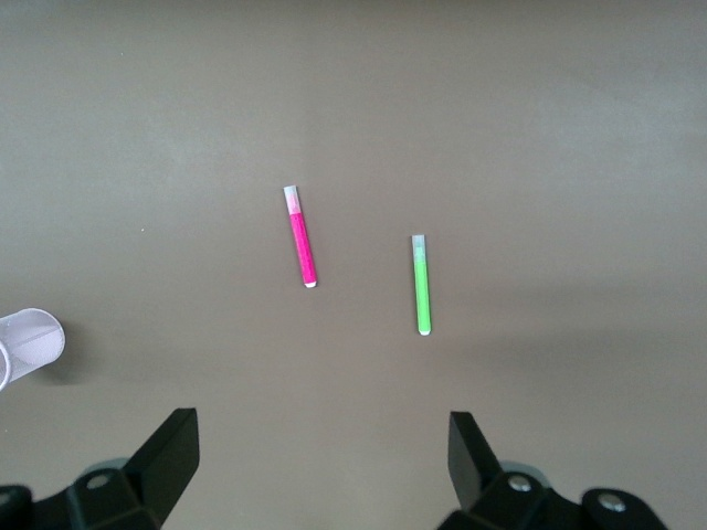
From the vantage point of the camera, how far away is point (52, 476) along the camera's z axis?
622mm

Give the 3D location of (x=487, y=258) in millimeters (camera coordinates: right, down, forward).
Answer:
(172, -10, 558)

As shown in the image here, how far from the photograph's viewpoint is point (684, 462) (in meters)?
0.589

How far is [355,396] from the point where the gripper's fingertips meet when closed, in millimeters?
444

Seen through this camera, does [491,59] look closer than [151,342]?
Yes

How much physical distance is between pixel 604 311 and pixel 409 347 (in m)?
0.263

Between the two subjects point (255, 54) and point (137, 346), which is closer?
point (255, 54)

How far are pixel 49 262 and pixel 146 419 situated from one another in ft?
0.836

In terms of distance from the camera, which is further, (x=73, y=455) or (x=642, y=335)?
(x=73, y=455)

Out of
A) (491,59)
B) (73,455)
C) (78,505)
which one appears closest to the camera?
(78,505)

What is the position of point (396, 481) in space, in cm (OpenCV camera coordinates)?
(5.7, 30.7, 60.6)

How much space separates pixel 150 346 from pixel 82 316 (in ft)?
0.338

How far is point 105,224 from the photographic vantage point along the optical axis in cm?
56.7

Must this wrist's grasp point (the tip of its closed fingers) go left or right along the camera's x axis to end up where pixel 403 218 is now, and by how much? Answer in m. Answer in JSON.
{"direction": "right", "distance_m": 0.072}

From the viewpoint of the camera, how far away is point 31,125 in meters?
0.552

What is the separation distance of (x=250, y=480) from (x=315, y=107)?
20.70 inches

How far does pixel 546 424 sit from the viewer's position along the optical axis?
58.8 cm

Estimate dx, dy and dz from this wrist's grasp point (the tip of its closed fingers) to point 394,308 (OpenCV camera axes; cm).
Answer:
(6.2, -0.4, 40.8)

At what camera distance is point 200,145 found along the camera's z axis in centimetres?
54.9

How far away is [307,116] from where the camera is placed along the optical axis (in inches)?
21.26

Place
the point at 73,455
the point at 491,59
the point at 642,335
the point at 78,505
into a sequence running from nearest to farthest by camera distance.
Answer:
the point at 78,505
the point at 491,59
the point at 642,335
the point at 73,455

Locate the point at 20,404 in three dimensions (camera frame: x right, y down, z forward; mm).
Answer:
(-482, 198, 608)

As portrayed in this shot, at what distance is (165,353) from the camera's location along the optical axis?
1.937 ft

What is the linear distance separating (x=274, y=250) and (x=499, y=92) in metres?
0.349

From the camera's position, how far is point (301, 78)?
53.4 cm

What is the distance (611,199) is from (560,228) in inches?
2.85

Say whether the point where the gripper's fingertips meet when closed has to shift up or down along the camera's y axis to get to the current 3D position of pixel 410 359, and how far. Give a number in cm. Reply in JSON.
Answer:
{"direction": "down", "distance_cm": 6.6}
